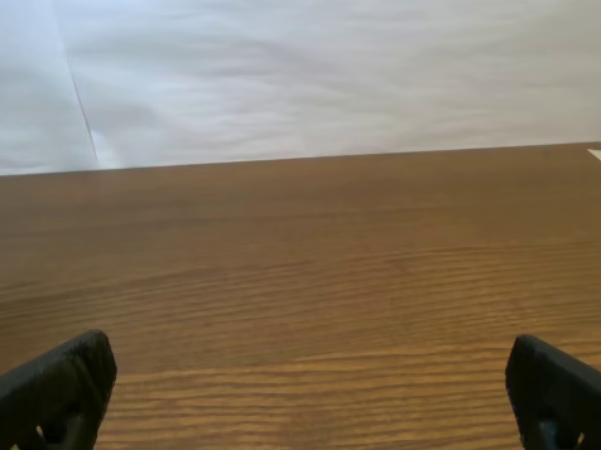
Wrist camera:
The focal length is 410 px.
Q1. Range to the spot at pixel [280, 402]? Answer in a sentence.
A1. The distance from the camera to the spot at pixel [280, 402] comes out to 280 mm.

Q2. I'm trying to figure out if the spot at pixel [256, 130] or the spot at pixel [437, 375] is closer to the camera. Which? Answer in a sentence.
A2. The nearer to the camera, of the spot at pixel [256, 130] and the spot at pixel [437, 375], is the spot at pixel [437, 375].

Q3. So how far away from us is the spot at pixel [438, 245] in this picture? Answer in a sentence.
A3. The spot at pixel [438, 245] has a depth from the camera of 430 mm.

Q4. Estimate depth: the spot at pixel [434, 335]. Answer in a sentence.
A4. The z-distance from the camera to the spot at pixel [434, 335] is 327 mm.

